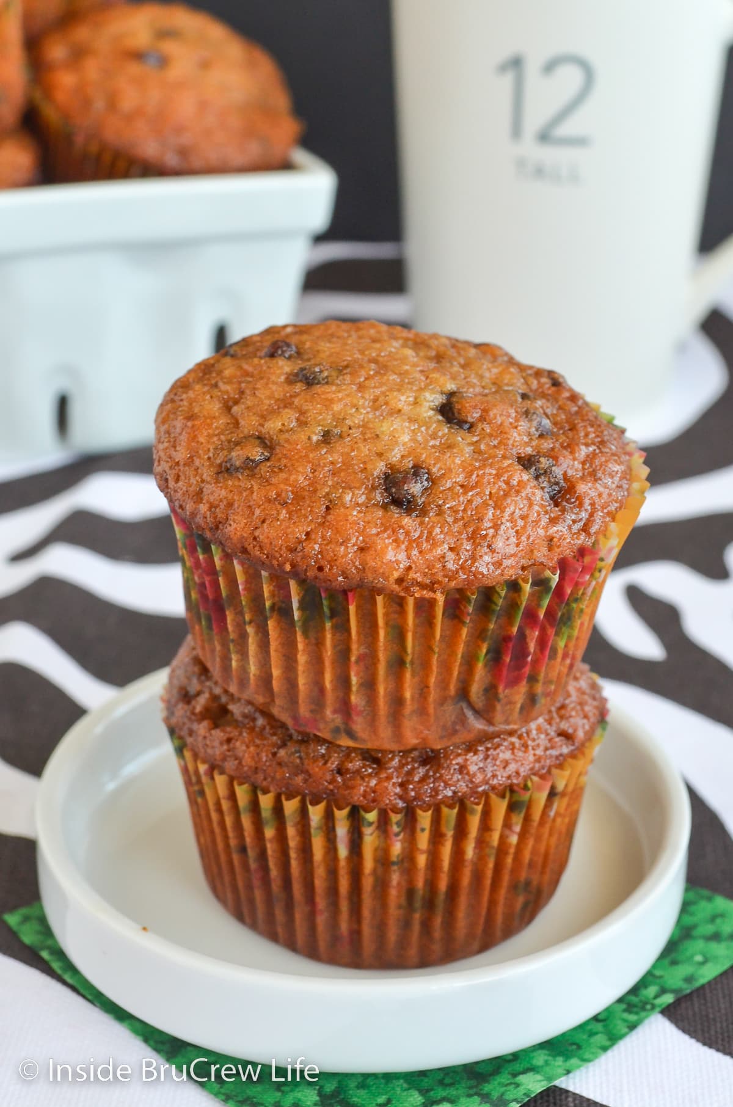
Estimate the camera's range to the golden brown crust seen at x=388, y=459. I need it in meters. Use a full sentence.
The golden brown crust seen at x=388, y=459 has a depth from the camera of 0.270 meters.
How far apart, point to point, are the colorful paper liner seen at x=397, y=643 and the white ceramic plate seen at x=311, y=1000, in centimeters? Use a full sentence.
Measured point to point, the colorful paper liner seen at x=397, y=643 and the white ceramic plate seen at x=311, y=1000 are 5.2 centimeters apart.
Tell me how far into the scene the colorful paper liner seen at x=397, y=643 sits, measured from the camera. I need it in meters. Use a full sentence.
The colorful paper liner seen at x=397, y=643 has a depth from the camera of 0.271 meters.
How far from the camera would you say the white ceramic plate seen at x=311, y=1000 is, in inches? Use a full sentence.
The distance between the lens and the white ceramic plate seen at x=311, y=1000 is 10.5 inches.
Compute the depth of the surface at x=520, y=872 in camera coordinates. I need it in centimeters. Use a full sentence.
The surface at x=520, y=872 lies at roughly 29.6 centimeters from the camera.
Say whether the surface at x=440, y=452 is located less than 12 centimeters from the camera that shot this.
No
